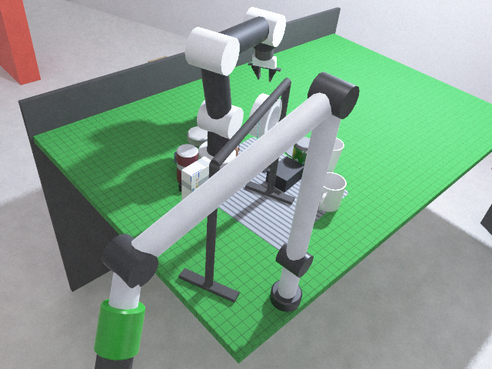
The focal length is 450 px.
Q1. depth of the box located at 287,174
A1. 1.45m

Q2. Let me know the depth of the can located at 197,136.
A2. 1.59m

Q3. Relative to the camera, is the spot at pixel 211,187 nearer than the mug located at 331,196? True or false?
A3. true

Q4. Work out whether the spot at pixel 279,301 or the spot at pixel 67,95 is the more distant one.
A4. the spot at pixel 67,95

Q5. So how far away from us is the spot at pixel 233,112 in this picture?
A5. 1.40m

